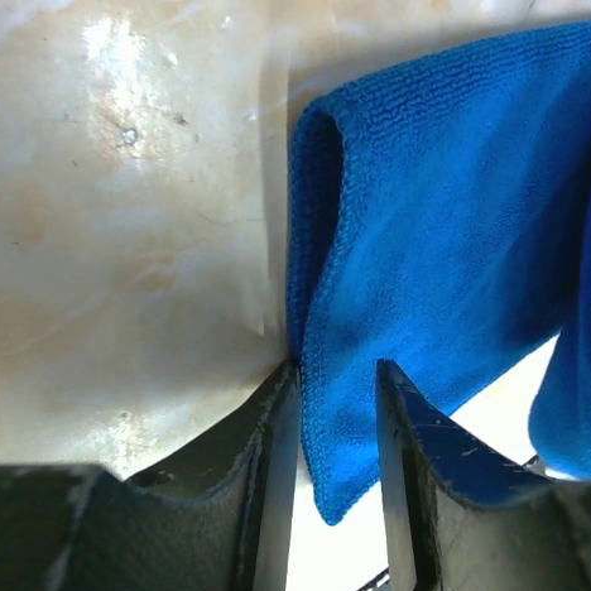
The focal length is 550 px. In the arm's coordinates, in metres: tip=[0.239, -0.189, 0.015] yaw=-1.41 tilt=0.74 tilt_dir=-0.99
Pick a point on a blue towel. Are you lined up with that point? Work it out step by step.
Blue towel: at (552, 179)
Spot straight below the gripper: (333, 372)
Gap right in the picture ≈ 0.090 m
Gap up in the picture ≈ 0.034 m
Picture right, in the arm's axes = (cos(yaw), sin(yaw)) = (cos(-1.41), sin(-1.41)) = (0.160, -0.987)
Picture up, in the arm's axes = (-sin(yaw), cos(yaw)) = (0.987, 0.160)
Move = gap right × picture right + gap up × picture up = 0.090 × (0.160, -0.987) + 0.034 × (0.987, 0.160) = (0.048, -0.083) m
Goal = tip + move = (0.239, -0.189) + (0.048, -0.083) = (0.287, -0.272) m
Length of the move = √(0.048² + (-0.083)²) = 0.096 m
Lined up (within 0.02 m)? 0.096 ≥ 0.02, so no
